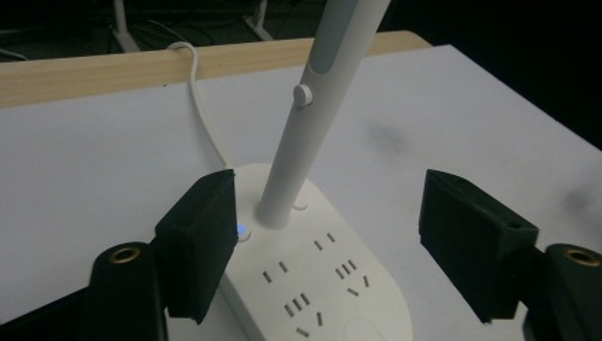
> Does the camera see the spot at pixel x=572, y=202 at a greater distance than the stem seen at x=305, y=142?
yes
> Does the camera see the spot at pixel x=359, y=274 at a greater distance than the spot at pixel x=393, y=63?
no
> Does the camera see the spot at pixel x=152, y=78 at a greater distance than the spot at pixel x=291, y=307?
yes
> Does the camera see the spot at pixel x=479, y=276 at a greater distance than the spot at pixel x=345, y=274?
no
> How much distance lies between the stem seen at x=305, y=142 and the spot at pixel x=479, y=276, point to point?
It comes to 10.0 cm.
> Checking: how far is the spot at pixel x=291, y=307 from the spot at pixel x=152, y=78?
Looks like 29.6 cm.
